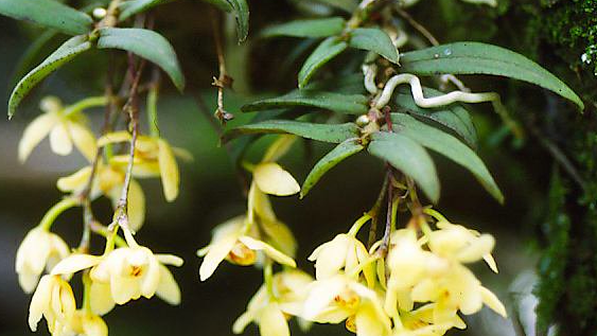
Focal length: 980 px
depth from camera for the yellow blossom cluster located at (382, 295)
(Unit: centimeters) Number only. 24.6
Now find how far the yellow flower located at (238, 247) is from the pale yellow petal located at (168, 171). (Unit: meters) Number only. 0.032
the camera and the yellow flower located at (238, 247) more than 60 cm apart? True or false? false
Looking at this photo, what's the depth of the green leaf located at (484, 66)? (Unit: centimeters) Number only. 25.2
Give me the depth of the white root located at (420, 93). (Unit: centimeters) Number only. 25.6
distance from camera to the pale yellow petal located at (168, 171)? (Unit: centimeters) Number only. 28.0
